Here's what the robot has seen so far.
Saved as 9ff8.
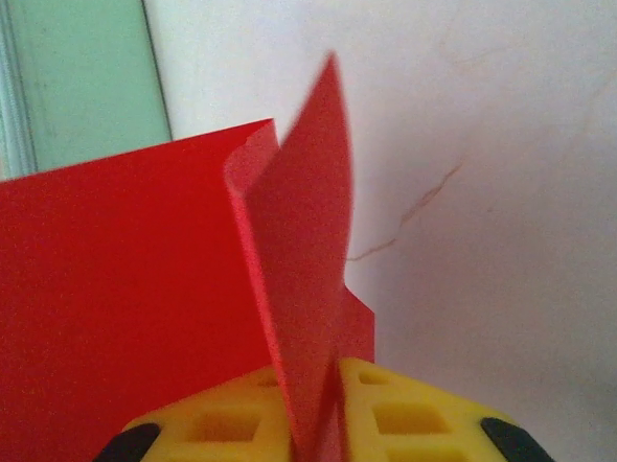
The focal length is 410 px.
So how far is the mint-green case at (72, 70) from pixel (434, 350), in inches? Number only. 10.0
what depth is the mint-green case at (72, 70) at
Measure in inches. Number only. 9.6
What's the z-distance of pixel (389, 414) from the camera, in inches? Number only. 2.8
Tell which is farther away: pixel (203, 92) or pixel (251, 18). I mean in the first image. pixel (203, 92)
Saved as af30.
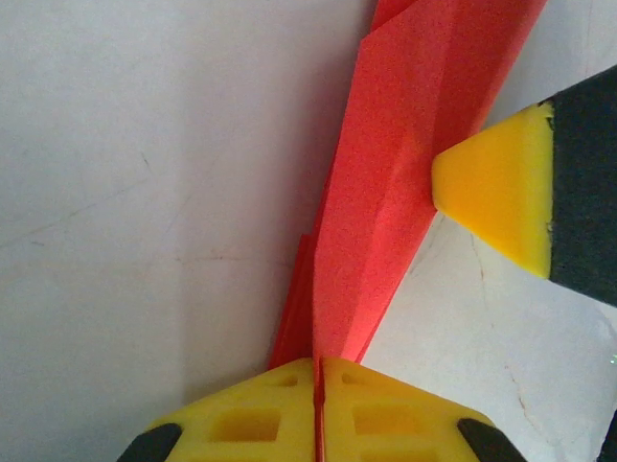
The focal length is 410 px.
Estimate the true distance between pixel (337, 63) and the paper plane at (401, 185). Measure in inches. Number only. 1.4
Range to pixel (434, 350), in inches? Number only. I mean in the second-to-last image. 4.6
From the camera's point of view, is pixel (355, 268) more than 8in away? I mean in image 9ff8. No
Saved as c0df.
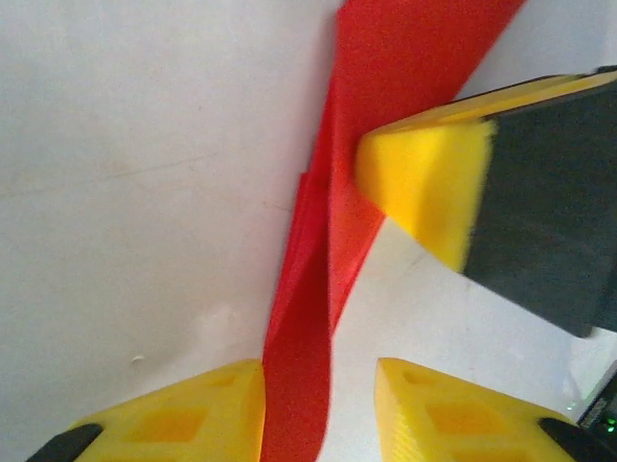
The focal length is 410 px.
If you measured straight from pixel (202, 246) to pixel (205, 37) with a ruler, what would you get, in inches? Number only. 1.9
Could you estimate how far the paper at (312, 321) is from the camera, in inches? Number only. 4.9
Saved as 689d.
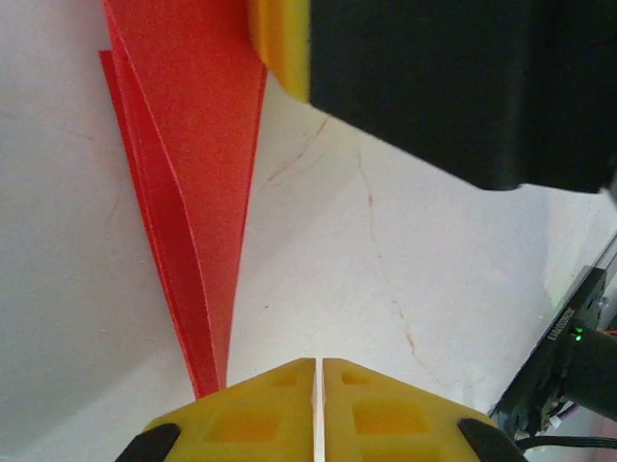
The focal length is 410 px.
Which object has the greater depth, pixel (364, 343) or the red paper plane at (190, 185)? pixel (364, 343)
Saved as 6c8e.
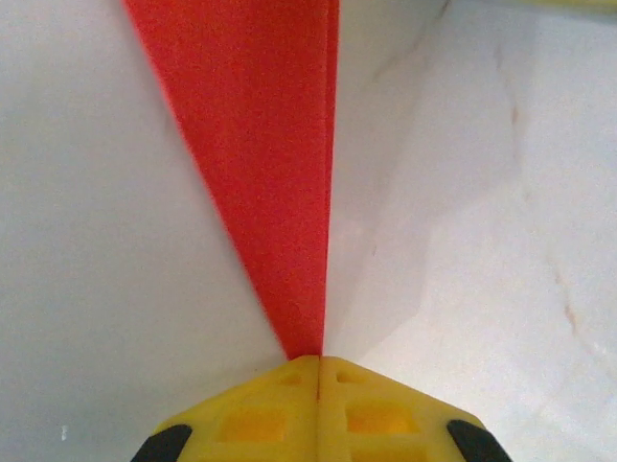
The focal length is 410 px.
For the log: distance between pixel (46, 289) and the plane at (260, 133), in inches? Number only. 1.8
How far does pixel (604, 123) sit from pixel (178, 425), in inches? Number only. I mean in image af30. 3.4
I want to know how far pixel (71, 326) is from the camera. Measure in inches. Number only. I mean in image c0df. 3.4
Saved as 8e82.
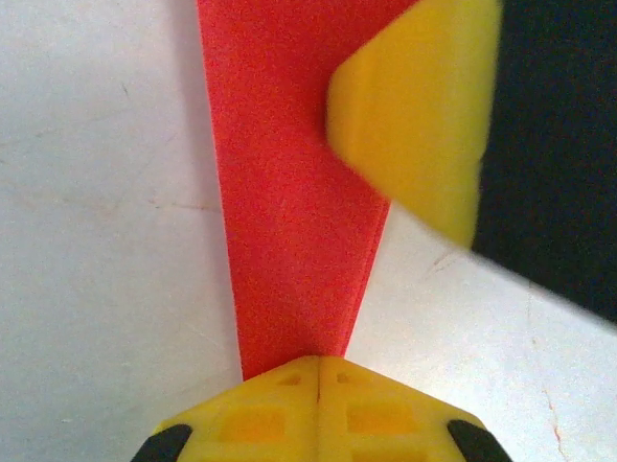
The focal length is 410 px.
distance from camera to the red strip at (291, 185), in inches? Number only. 3.2
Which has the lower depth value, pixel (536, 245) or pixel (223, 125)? pixel (536, 245)
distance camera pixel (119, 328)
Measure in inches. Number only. 2.9
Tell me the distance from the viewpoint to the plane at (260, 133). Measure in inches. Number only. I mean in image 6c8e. 3.0
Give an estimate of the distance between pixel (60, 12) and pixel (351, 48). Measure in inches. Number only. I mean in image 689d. 2.1
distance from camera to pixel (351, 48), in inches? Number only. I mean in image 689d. 2.4
